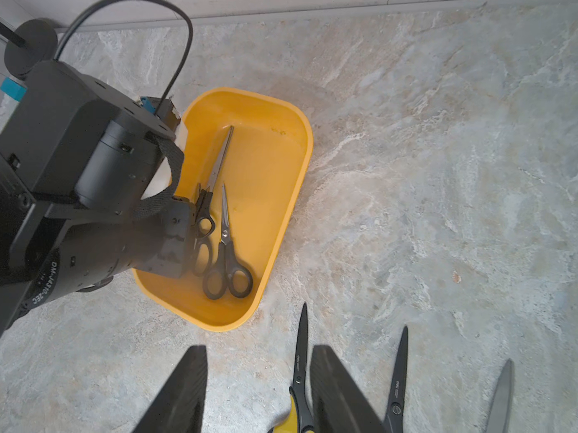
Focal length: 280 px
L/R of the slim black-handled steel scissors at pixel (226,273) w.r.t. gripper - left
tool tip to the slim black-handled steel scissors at pixel (226,273) along axis - 8.9 inches
